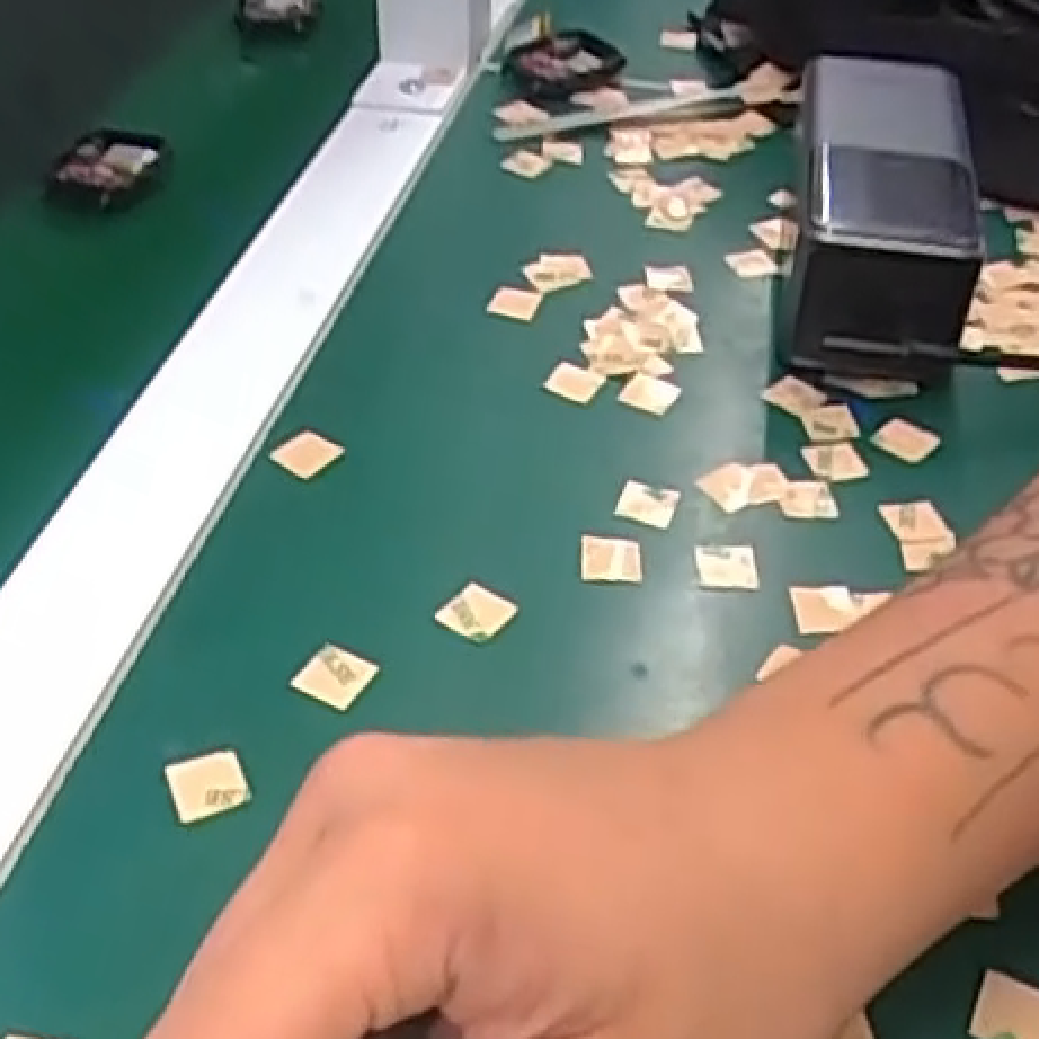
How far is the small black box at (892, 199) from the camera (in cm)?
45.1
